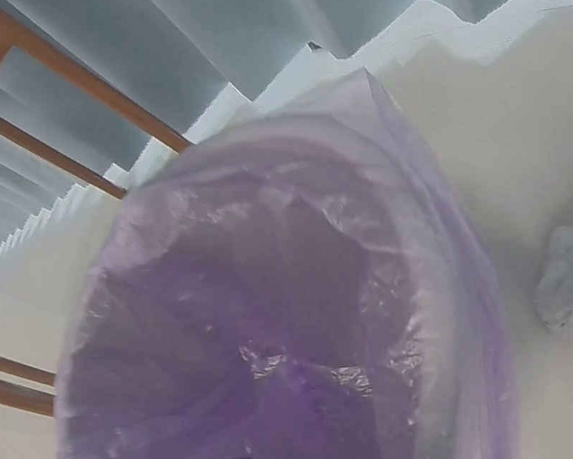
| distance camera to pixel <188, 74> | 62 centimeters. |
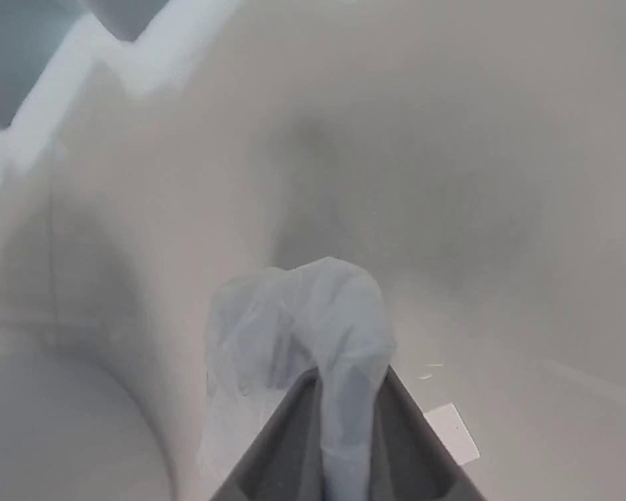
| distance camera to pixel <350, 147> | 23 centimeters. |
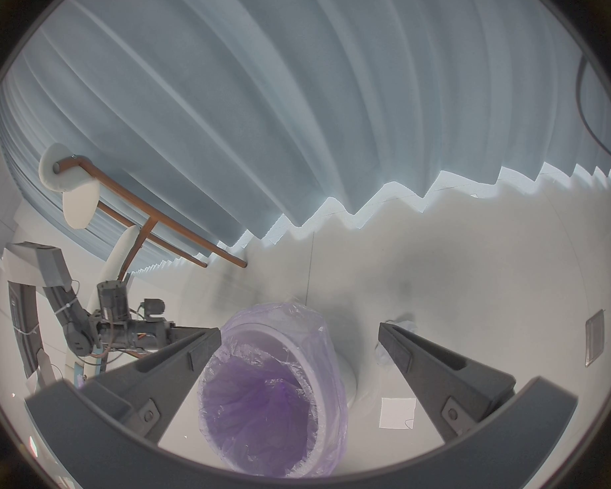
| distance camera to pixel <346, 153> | 38 centimeters. |
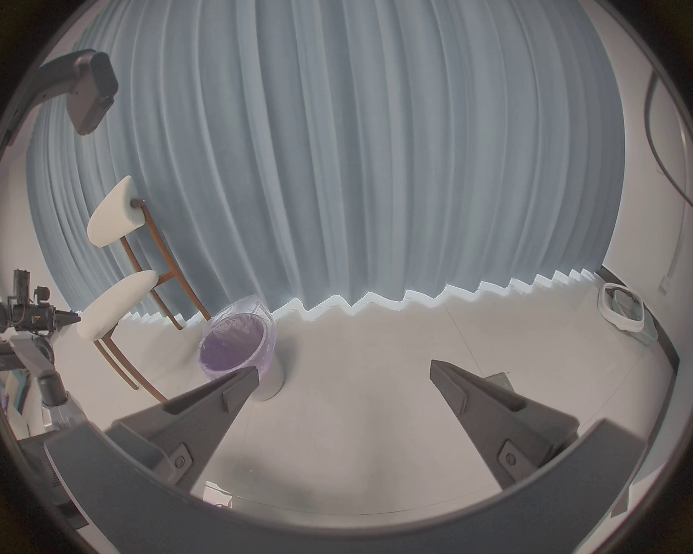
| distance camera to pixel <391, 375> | 57 centimeters. |
